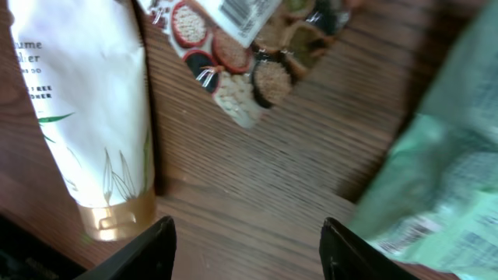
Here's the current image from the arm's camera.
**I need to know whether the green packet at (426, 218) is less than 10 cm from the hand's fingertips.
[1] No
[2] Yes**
2

